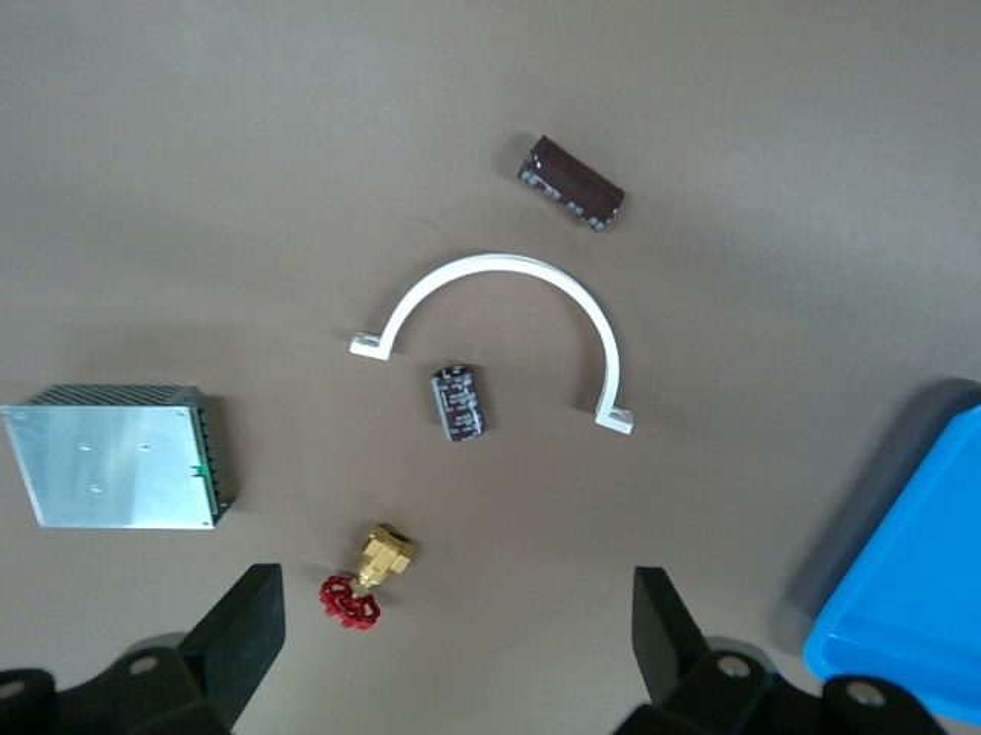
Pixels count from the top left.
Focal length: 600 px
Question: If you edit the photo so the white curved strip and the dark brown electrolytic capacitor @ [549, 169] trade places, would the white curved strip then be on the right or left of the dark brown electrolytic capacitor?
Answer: Right

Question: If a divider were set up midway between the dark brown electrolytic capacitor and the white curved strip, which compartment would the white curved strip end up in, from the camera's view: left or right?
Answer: Left

